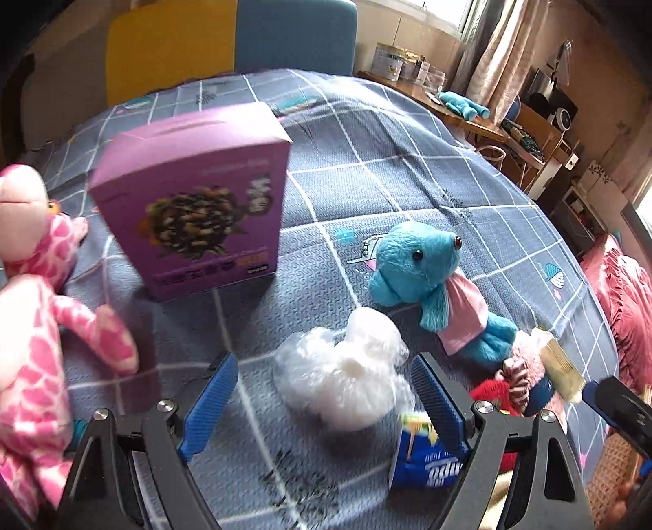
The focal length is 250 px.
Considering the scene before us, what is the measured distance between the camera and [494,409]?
0.212ft

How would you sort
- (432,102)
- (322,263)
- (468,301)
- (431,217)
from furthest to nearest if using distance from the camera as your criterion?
(432,102)
(431,217)
(322,263)
(468,301)

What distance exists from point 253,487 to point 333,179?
311 millimetres

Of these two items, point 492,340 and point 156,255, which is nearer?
point 156,255

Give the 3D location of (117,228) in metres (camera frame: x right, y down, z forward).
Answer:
(-0.106, -0.028, 0.094)

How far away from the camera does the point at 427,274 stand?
0.555ft

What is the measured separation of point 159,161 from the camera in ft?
0.268

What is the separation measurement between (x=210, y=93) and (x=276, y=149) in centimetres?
48.3

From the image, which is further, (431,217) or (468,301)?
(431,217)

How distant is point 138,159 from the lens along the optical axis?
81 millimetres

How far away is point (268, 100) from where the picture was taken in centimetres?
34.7

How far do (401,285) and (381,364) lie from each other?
0.218 feet

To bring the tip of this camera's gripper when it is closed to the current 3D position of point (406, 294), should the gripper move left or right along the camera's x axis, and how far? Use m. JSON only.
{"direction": "right", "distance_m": 0.062}

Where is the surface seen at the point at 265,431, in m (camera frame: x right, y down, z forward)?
(-0.036, 0.092, 0.134)

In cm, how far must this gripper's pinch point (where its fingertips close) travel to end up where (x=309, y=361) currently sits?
1.3

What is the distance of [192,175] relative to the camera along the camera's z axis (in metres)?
0.095

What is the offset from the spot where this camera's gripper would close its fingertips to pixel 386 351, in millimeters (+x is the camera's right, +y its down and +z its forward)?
(37, 5, 8)

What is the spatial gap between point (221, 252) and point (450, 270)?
0.160 m

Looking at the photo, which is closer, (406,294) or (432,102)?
(406,294)

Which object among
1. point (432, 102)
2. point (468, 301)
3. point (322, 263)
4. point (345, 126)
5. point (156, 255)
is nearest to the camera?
point (156, 255)

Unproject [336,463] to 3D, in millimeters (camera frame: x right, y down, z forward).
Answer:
(8, 116, 131)

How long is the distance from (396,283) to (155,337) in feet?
0.584

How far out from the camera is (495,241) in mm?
288

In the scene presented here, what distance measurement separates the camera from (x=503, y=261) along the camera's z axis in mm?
269

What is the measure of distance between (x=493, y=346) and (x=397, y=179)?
9.58 inches

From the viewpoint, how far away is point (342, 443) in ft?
0.458

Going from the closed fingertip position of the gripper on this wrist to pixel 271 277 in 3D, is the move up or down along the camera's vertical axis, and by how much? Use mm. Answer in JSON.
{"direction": "up", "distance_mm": 39}
